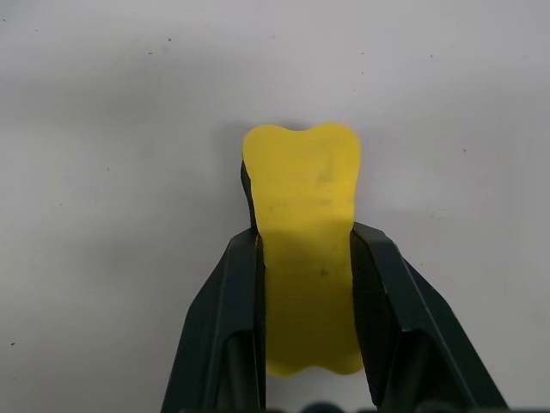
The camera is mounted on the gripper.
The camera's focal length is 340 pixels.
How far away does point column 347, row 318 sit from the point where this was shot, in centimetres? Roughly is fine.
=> 9 cm.
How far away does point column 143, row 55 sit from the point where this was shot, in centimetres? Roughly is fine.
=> 11 cm.
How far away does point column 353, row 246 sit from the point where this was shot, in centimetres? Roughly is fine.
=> 8 cm.
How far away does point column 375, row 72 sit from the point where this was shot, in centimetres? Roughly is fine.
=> 12 cm.
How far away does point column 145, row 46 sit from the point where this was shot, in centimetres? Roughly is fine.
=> 11 cm.
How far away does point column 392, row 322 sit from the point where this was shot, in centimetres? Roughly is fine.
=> 6 cm.
